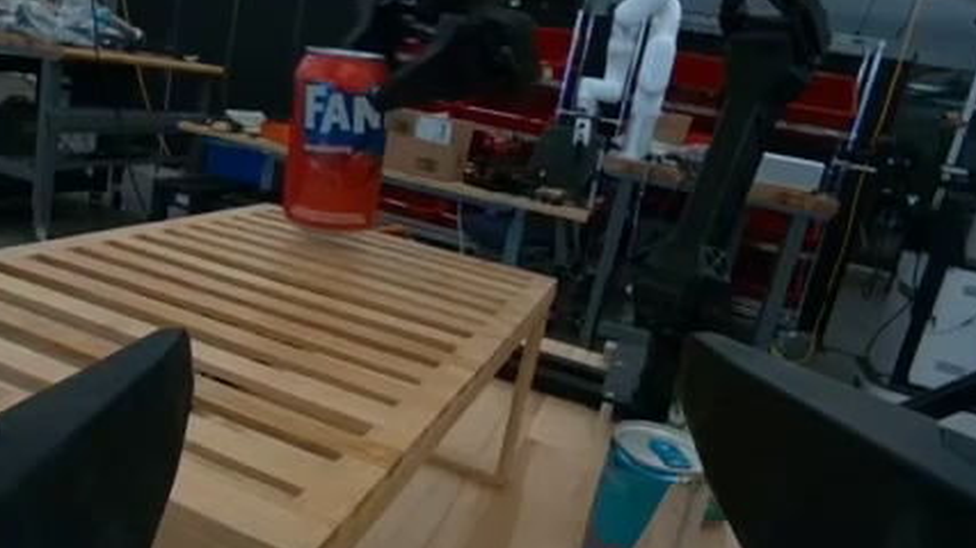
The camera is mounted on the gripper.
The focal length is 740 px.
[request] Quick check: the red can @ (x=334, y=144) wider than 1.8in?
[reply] Yep.
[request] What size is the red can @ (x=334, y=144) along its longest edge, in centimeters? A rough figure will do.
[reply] Around 12cm.
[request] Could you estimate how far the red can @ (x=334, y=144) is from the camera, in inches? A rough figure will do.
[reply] Around 20in.
